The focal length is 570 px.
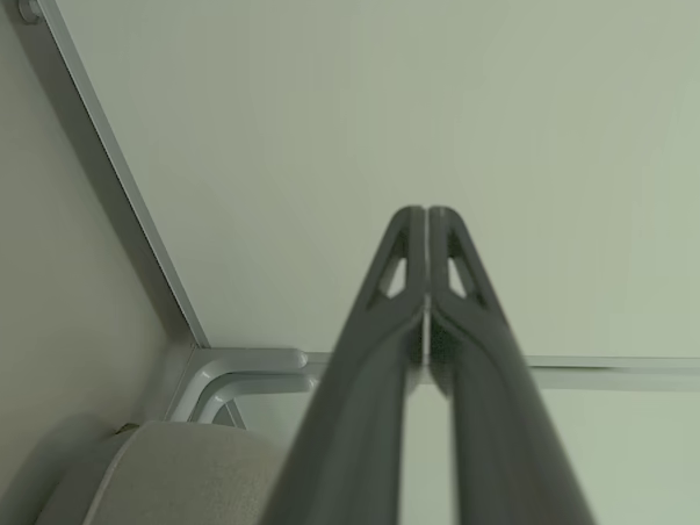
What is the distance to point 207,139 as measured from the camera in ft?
2.296

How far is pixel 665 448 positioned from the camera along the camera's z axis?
37.48 inches

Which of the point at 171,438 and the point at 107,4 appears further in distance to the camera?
the point at 171,438

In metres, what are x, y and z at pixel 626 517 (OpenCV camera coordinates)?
(0.559, 0.516, 1.140)

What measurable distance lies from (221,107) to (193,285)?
0.325m

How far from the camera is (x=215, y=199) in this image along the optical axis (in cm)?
76.4

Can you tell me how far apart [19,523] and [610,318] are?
0.784 m

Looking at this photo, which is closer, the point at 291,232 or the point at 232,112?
the point at 232,112

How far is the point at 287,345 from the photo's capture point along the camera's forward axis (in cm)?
96.7

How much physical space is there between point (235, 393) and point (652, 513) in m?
0.849

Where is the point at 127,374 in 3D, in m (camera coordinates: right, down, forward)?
(-0.332, 0.167, 0.913)

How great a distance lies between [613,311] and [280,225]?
478 mm

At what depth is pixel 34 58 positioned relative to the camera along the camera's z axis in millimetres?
692

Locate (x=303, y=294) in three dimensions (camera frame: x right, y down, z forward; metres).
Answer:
(-0.066, 0.046, 0.869)

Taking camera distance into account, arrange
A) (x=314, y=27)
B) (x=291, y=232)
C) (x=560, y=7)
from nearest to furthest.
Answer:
(x=560, y=7)
(x=314, y=27)
(x=291, y=232)

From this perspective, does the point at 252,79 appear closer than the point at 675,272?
Yes

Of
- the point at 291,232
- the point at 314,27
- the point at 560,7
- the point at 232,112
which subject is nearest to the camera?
the point at 560,7

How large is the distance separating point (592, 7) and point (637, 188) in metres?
0.230

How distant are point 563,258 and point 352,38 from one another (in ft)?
1.286

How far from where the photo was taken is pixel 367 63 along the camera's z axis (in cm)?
59.0

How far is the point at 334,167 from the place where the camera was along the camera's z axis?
2.279 feet

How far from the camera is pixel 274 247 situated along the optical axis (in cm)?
81.1

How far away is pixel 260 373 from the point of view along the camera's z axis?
101.8 cm
